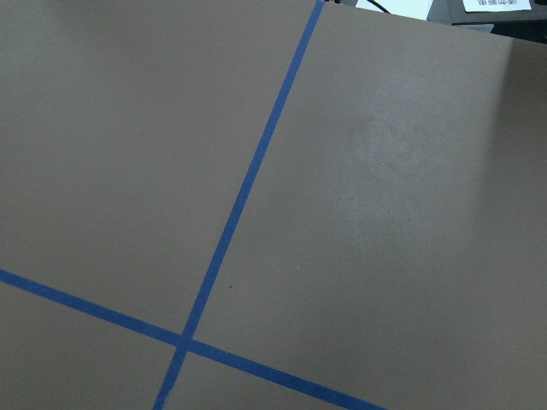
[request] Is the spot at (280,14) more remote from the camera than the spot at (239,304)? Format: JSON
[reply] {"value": true}
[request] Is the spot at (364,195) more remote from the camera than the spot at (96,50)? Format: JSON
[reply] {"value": false}
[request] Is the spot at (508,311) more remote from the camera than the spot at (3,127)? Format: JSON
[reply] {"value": false}
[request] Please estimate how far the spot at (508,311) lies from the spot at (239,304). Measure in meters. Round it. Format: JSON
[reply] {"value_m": 0.23}
